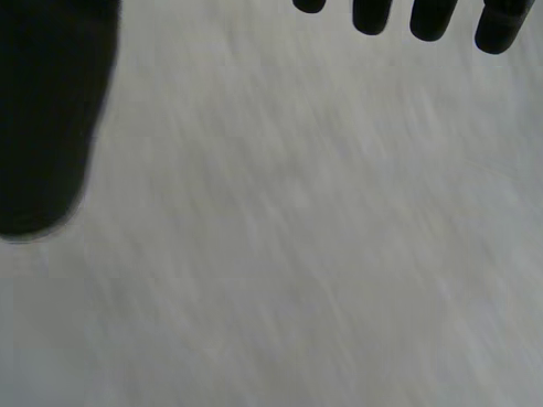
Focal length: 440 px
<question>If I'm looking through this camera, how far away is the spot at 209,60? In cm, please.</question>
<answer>around 61 centimeters</answer>
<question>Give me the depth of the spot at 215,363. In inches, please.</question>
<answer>around 26 inches</answer>
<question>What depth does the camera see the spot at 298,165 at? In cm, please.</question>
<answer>around 68 centimeters</answer>
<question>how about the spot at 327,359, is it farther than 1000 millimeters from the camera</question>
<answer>nope</answer>
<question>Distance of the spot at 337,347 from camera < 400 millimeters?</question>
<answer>nope</answer>
